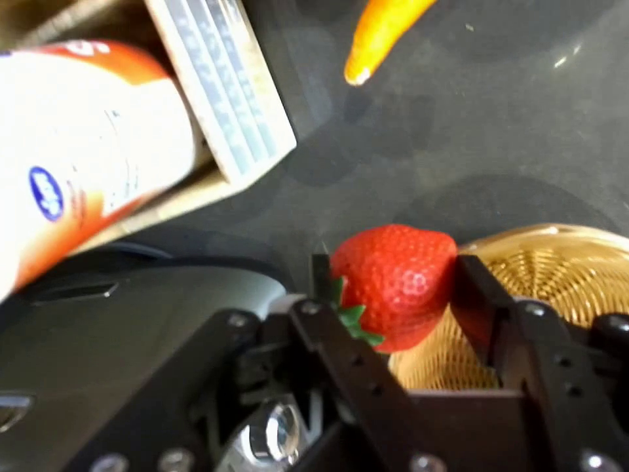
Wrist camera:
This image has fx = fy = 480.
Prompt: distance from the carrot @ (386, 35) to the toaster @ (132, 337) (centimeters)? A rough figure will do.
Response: The estimated distance from the toaster @ (132, 337) to the carrot @ (386, 35) is 22 centimetres.

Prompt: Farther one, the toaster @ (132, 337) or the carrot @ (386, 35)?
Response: When the toaster @ (132, 337) and the carrot @ (386, 35) are compared by camera distance, the farther is the toaster.

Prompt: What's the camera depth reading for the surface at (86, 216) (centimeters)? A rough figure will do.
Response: The camera sees the surface at (86, 216) at a depth of 18 centimetres.

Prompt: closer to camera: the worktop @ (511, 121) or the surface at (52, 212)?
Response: Comparing how far the worktop @ (511, 121) and the surface at (52, 212) are from the camera, the nearer is the surface at (52, 212).

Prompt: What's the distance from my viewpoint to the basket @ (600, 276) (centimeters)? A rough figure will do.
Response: The camera is separated from the basket @ (600, 276) by 25 centimetres.

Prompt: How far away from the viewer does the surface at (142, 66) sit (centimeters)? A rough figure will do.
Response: From the viewpoint of this photo, the surface at (142, 66) is 21 centimetres away.

